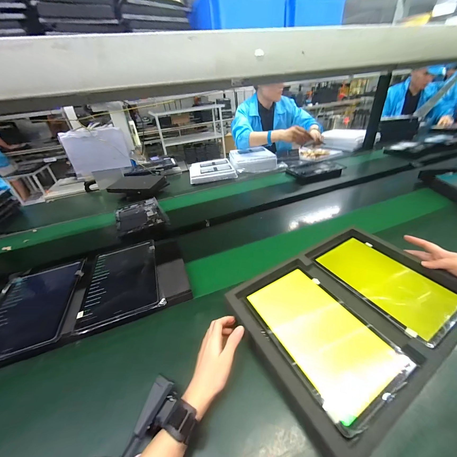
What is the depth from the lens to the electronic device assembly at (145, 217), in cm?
82.4
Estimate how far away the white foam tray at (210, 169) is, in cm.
121.7
